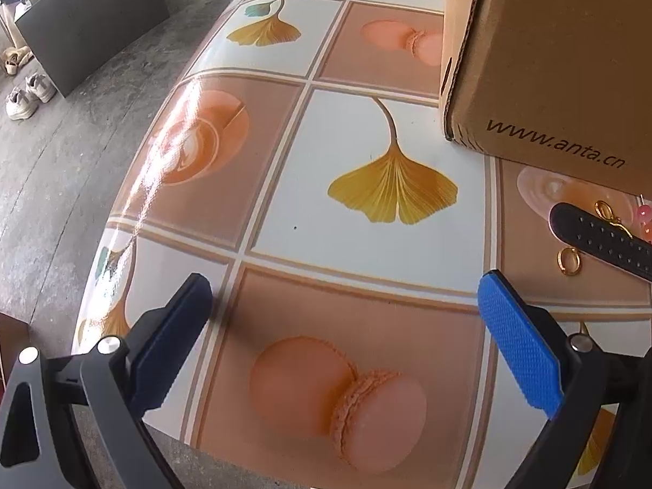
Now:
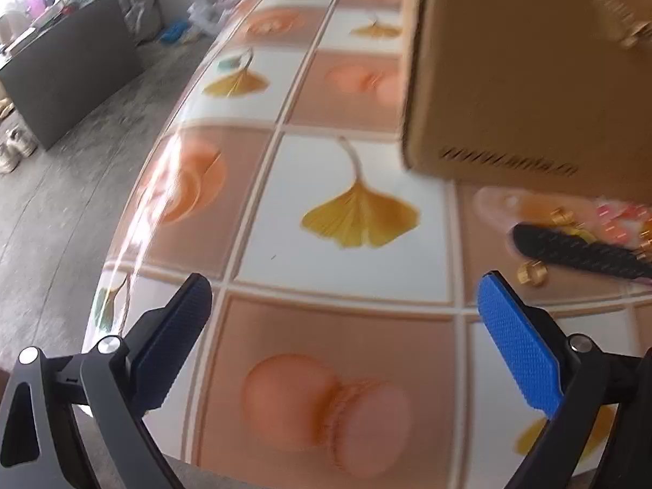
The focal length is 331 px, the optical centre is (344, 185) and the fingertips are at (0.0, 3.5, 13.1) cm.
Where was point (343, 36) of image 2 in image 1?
out of view
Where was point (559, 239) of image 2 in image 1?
[598, 233]
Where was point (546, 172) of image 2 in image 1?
[593, 160]
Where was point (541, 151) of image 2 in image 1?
[591, 139]
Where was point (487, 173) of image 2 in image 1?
[533, 153]
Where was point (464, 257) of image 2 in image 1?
[501, 242]
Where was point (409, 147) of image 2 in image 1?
[452, 115]
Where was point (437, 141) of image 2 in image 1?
[485, 112]
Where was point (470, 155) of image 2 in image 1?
[518, 131]
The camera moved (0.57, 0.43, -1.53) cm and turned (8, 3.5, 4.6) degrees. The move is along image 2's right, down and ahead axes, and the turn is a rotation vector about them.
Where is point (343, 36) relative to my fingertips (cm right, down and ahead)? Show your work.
Same point in image 1: out of view, so can't triangulate
Depth ≈ 27.0 cm
Right of the camera ≈ -0.1 cm
Down from the camera ≈ -13.0 cm
From the fingertips = (right, down, depth) - fingertips = (-0.1, -13.0, 27.0) - (0.0, 3.5, 13.1) = (-0.1, -16.5, 13.9) cm
Between the fingers? no
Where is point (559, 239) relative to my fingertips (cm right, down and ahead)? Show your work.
Same point in image 1: (598, 233)
Lens distortion: too large to triangulate
Depth ≈ 13.8 cm
Right of the camera ≈ 10.6 cm
Down from the camera ≈ 2.7 cm
From the fingertips = (right, down, depth) - fingertips = (10.6, 2.7, 13.8) - (0.0, 3.5, 13.1) = (10.6, -0.8, 0.7) cm
Between the fingers? no
